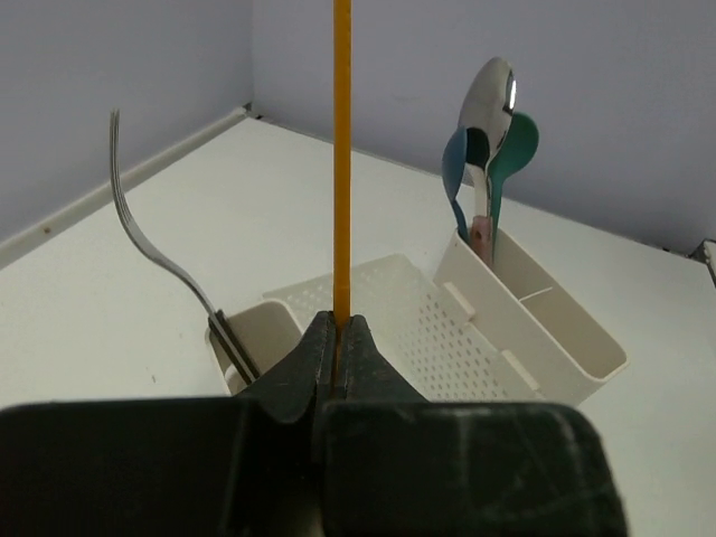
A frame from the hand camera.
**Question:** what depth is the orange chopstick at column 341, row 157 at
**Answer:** Approximately 11.7 cm.

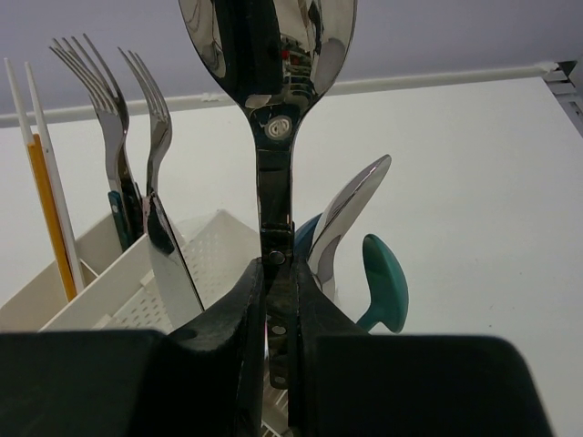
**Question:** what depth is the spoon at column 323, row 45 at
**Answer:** Approximately 10.0 cm.

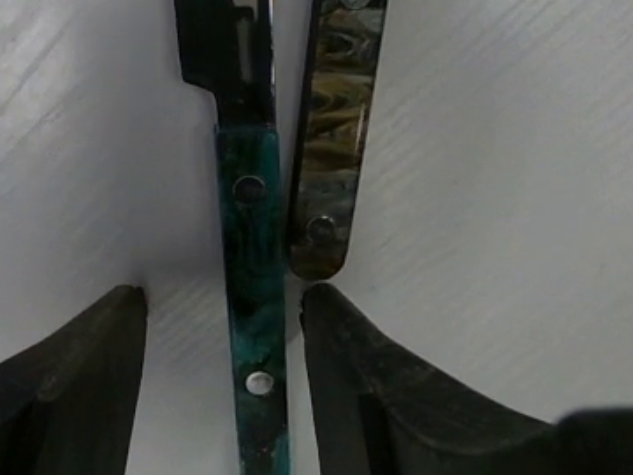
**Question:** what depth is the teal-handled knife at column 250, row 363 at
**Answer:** Approximately 14.7 cm.

